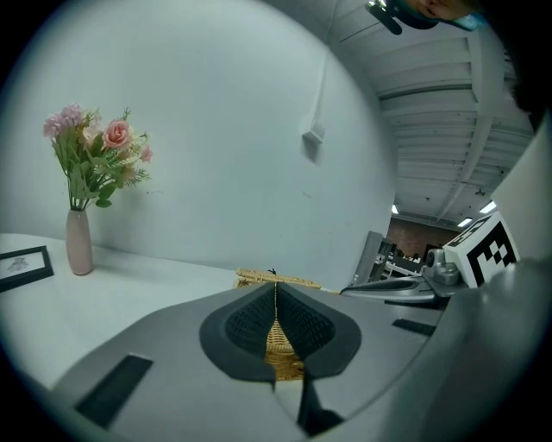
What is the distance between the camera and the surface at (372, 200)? about 39.9 in
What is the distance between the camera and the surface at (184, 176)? about 12.1 in
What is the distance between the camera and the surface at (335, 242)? about 29.9 in
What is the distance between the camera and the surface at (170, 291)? about 8.6 in
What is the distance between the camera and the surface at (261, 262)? about 19.5 in
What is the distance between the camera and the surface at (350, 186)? about 29.5 in
